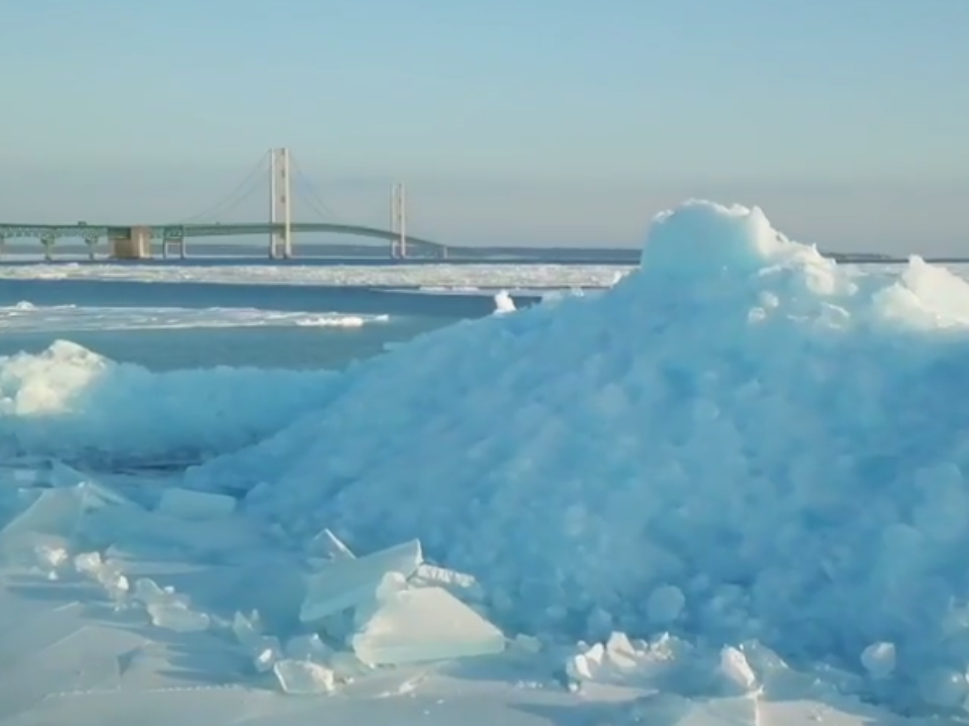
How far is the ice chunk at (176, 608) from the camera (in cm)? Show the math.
Edge pixels: (137, 579), (206, 629)
Physical size: about 32.9 cm
Size in the image = sqrt((206 - 137)^2 + (629 - 579)^2) = 85 px
Focal length: about 1340 px
Depth = focal length * physical size / size in the image = 1340 * 32.9 / 85 = 518.7 cm
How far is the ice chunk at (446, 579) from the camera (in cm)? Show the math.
Edge pixels: (414, 571), (483, 591)
Physical size: about 29.0 cm
Size in the image = sqrt((483 - 414)^2 + (591 - 571)^2) = 72 px
Depth = focal length * physical size / size in the image = 1340 * 29.0 / 72 = 539.7 cm
